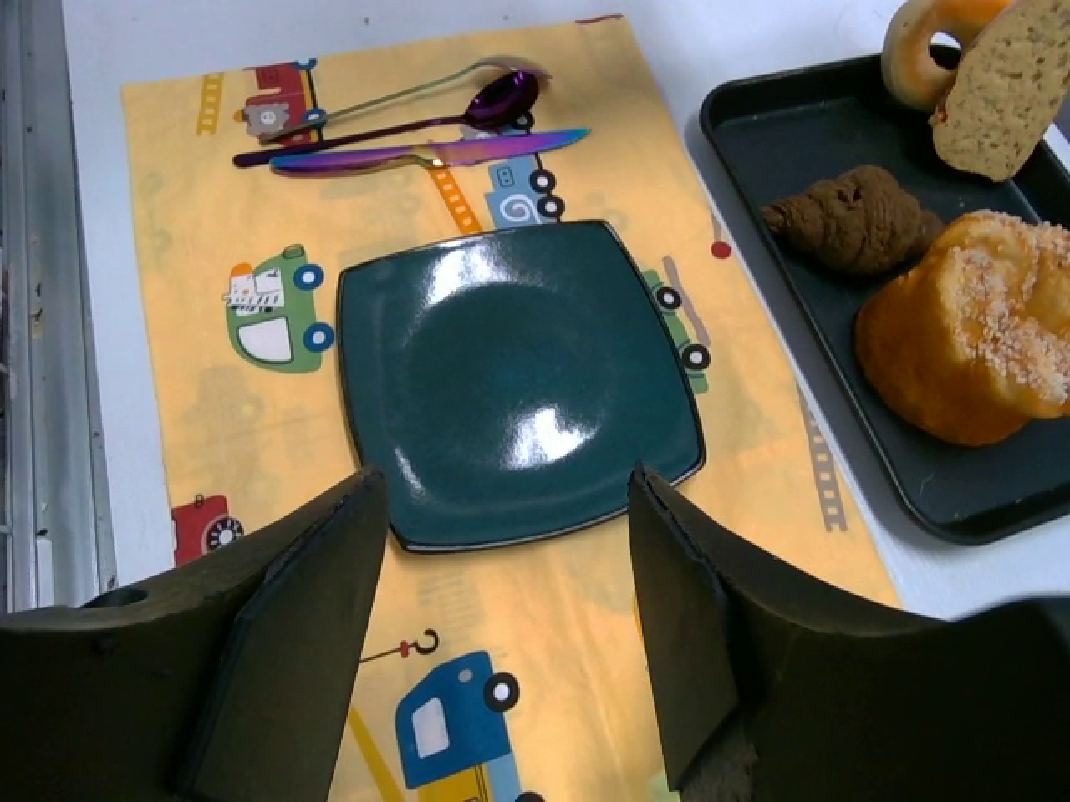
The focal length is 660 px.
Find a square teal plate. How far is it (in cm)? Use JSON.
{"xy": [510, 385], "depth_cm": 36.2}
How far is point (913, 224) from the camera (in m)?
0.405
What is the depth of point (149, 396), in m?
0.364
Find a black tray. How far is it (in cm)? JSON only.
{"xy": [803, 136], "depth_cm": 47.8}
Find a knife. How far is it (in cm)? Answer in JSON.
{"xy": [437, 154], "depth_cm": 44.1}
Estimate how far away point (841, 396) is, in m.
0.398
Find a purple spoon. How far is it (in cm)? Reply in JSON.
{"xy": [500, 102], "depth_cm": 44.5}
